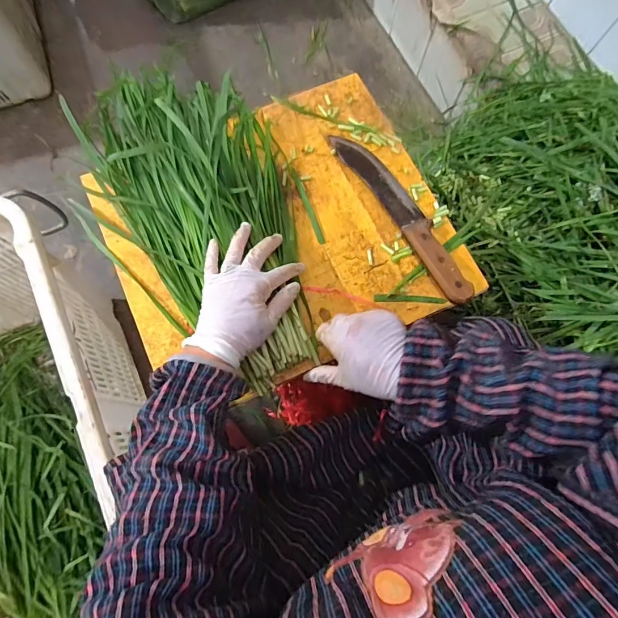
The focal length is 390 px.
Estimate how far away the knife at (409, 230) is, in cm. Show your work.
Opposite edges: (343, 137), (468, 300)
Physical size across the view ≈ 26.1 cm
Size in the image = √((468 − 343)² + (300 − 137)²) = 205 px
Depth = focal length × physical size ÷ size in the image = 390 × 26.1 ÷ 205 = 49.7 cm
